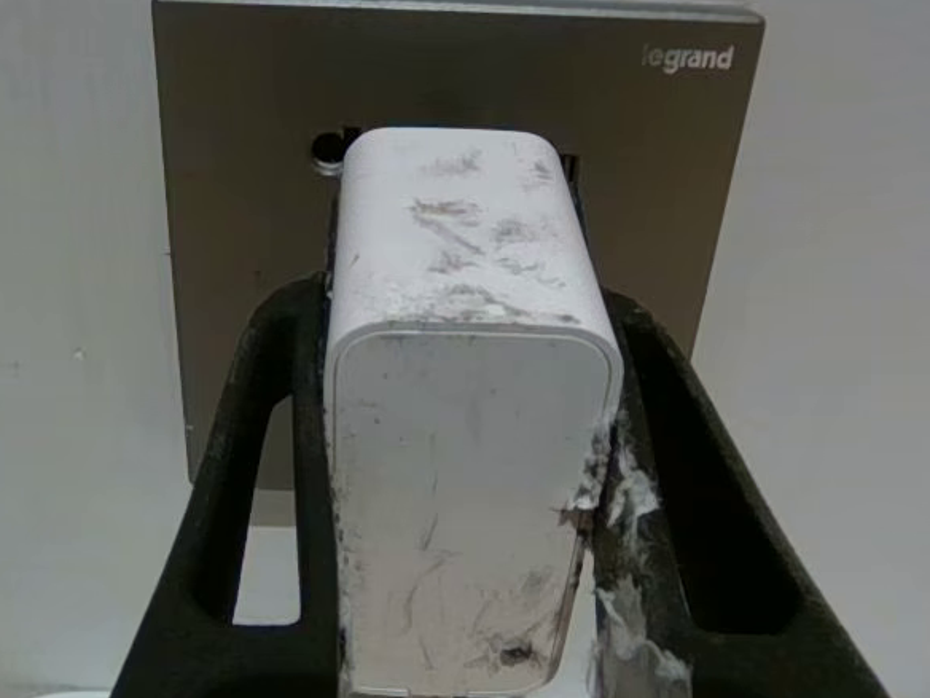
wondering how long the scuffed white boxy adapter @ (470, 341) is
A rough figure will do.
71 mm
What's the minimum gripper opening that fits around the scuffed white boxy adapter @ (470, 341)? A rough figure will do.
30 mm
